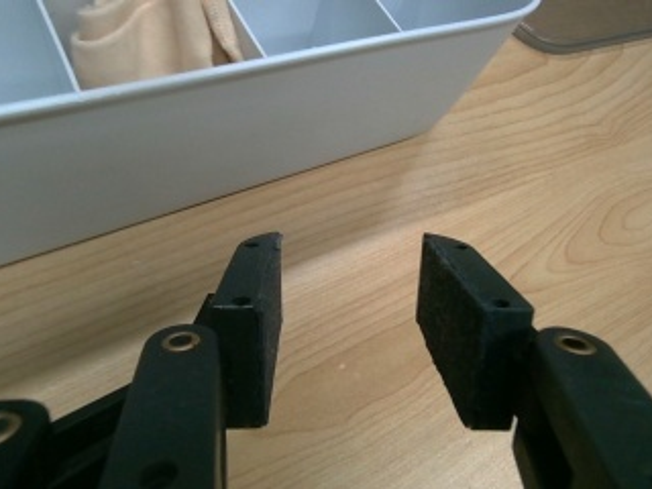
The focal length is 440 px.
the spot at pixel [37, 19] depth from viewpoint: 15.3 centimetres.
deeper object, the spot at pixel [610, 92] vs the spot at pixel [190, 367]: The spot at pixel [610, 92].
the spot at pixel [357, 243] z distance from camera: 19.7 centimetres.
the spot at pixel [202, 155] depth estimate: 14.6 centimetres.
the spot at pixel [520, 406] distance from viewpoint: 7.5 centimetres.
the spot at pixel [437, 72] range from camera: 17.5 centimetres.
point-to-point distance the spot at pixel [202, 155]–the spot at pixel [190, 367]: 9.8 centimetres.
